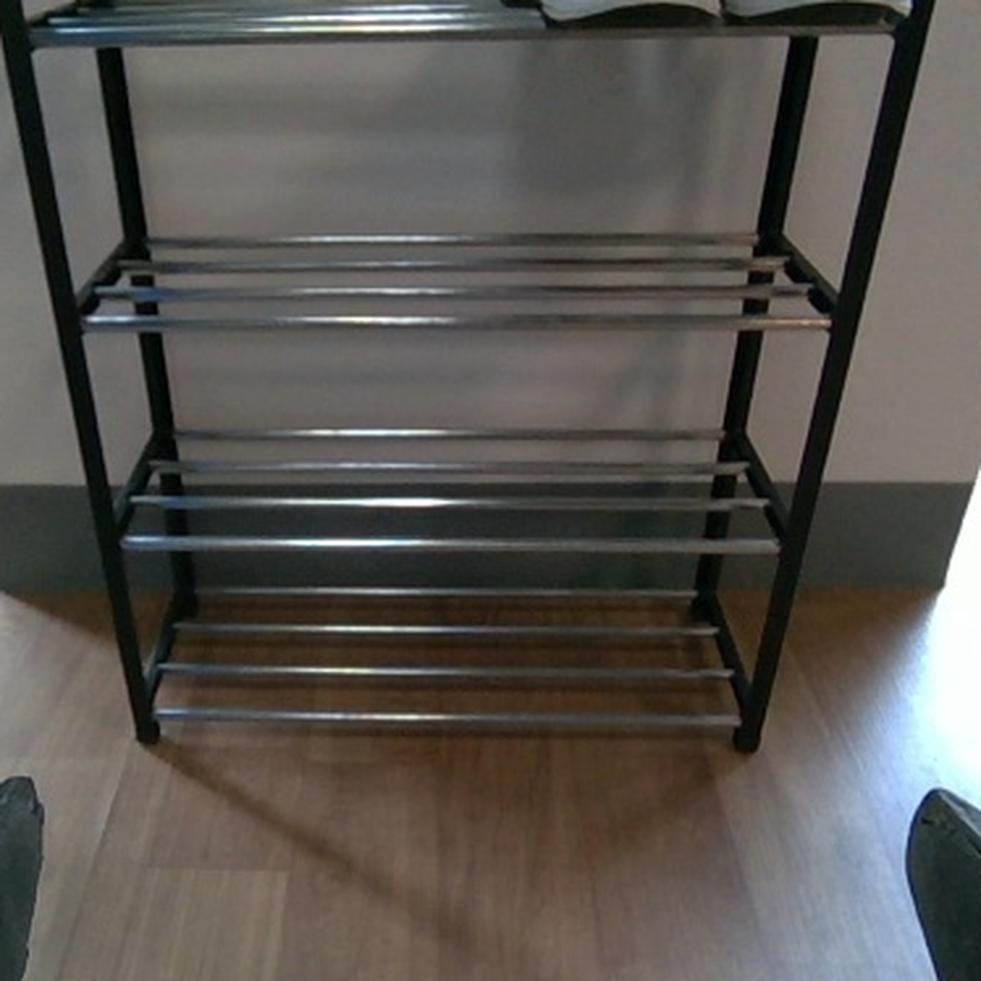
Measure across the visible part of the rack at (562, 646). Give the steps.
Real size ≈ 50.1 cm
Edges: (59, 344), (853, 344)
Apparent size = 853 - 59 = 794 px
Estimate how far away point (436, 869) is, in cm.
75.1
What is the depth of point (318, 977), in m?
0.68
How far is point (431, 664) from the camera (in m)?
0.94
